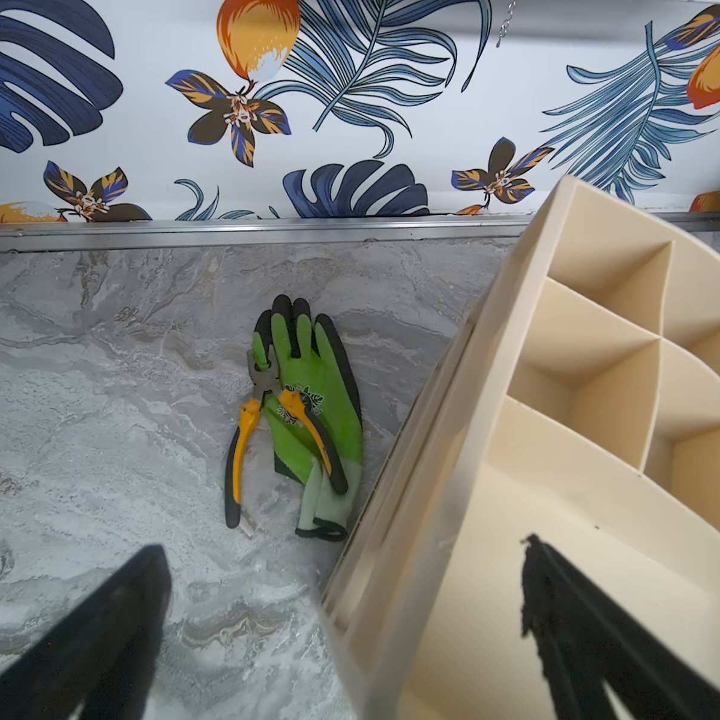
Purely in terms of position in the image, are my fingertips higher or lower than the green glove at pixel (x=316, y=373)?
lower

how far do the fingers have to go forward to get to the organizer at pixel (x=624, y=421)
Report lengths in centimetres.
5.6

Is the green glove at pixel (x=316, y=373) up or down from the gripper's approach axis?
down

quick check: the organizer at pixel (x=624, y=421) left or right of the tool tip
right

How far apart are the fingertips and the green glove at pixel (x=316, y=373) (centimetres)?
32.3

